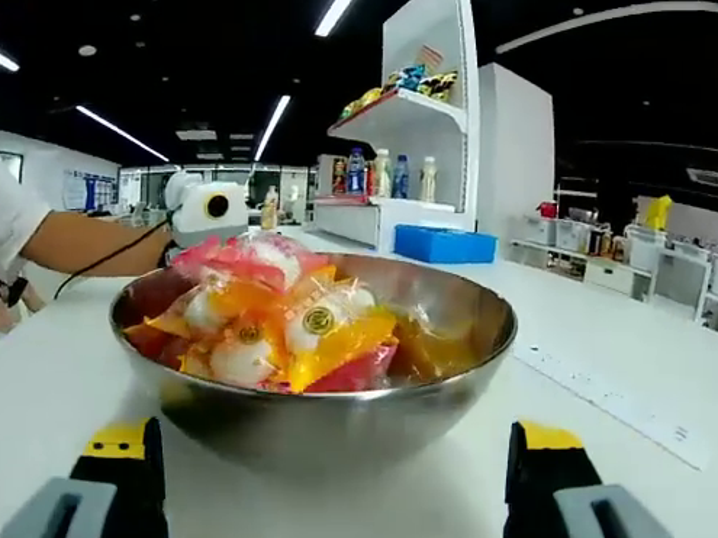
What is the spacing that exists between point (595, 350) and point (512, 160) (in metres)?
2.837

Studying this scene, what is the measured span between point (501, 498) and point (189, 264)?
0.707 feet

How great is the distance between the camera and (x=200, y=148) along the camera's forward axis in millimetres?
5403

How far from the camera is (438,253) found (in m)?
0.792

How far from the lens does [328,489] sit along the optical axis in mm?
122

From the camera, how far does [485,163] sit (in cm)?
262.3

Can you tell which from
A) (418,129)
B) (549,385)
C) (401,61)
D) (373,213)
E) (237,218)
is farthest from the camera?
(401,61)

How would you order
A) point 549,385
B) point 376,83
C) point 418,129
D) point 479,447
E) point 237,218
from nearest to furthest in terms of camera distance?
point 479,447 → point 549,385 → point 237,218 → point 418,129 → point 376,83

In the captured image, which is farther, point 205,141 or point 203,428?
point 205,141

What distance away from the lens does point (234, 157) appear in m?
5.796

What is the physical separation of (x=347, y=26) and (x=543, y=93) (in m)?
2.268

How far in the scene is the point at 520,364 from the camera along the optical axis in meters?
0.263

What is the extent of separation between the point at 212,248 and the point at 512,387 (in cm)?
24.9

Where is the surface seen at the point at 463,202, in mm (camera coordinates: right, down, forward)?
(375, -239, 1034)

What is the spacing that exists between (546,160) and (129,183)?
274.60 inches

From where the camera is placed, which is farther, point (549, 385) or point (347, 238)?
point (347, 238)

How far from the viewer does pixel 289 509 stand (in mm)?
105

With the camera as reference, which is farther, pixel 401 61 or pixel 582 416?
pixel 401 61

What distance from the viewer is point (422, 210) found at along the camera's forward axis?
973 millimetres

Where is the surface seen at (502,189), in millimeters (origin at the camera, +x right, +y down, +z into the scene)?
(1354, -754, 2588)

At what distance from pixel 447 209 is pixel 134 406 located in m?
1.023

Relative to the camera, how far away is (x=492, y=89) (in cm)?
239.6

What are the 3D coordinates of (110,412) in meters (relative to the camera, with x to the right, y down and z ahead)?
(-0.164, 0.095, 0.136)
